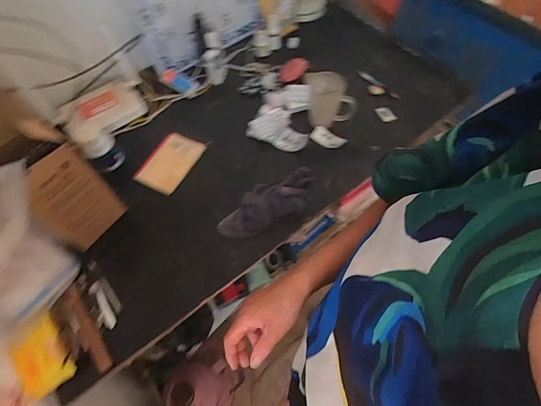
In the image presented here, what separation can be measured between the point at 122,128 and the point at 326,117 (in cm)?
52.4

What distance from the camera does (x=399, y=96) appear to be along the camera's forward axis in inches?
35.99

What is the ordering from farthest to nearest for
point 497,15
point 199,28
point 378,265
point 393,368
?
point 497,15 → point 199,28 → point 378,265 → point 393,368

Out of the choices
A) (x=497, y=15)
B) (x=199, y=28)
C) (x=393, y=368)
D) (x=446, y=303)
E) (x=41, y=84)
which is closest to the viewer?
(x=446, y=303)

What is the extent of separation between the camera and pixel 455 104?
0.916 m

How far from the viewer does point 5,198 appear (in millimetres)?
513

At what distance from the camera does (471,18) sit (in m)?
0.996

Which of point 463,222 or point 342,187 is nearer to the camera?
point 463,222

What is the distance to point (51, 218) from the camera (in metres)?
0.581

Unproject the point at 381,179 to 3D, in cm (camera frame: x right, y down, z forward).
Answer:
(13.6, -2.9, 41.3)

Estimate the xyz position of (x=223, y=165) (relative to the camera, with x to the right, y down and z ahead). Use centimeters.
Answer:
(-11.9, -9.5, 84.7)

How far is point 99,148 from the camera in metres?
0.763

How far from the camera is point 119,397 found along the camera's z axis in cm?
103.7

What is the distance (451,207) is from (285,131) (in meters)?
0.634

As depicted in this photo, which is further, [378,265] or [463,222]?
[378,265]

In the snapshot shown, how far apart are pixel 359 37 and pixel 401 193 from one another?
3.262 feet

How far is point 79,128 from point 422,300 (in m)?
0.775

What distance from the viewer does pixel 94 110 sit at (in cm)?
86.6

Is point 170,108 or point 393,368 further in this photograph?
point 170,108

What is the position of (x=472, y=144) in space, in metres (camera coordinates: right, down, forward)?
(0.172, -0.050, 0.286)

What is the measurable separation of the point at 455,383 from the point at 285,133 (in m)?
0.709

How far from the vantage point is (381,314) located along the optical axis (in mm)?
262

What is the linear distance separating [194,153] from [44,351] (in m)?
0.512
